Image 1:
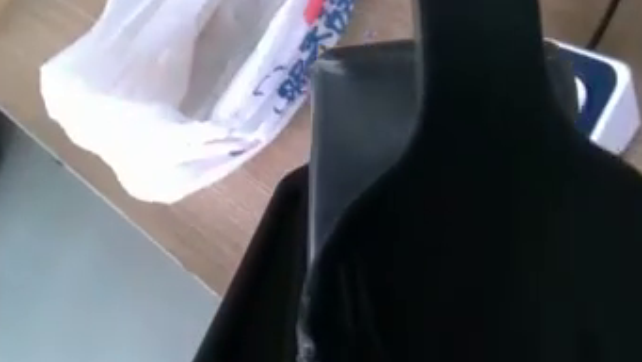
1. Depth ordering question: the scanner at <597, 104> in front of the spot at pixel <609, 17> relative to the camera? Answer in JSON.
{"estimate": true}
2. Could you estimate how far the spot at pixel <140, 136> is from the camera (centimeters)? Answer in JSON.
{"estimate_cm": 43.2}
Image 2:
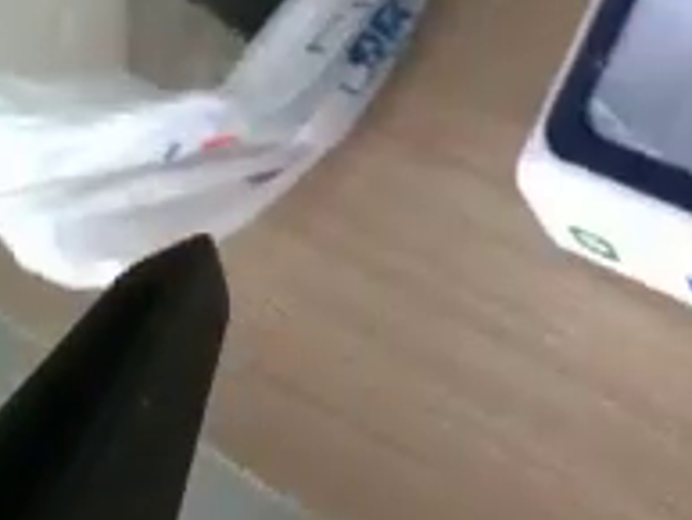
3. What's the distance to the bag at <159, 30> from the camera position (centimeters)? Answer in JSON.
{"estimate_cm": 53.7}
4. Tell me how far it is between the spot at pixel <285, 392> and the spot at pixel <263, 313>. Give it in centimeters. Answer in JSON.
{"estimate_cm": 3.5}
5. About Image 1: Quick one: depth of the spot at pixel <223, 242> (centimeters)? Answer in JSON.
{"estimate_cm": 47.1}
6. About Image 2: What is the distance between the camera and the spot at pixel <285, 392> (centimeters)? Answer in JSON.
{"estimate_cm": 45.2}
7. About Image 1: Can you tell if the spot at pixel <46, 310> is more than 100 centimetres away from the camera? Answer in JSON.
{"estimate": true}
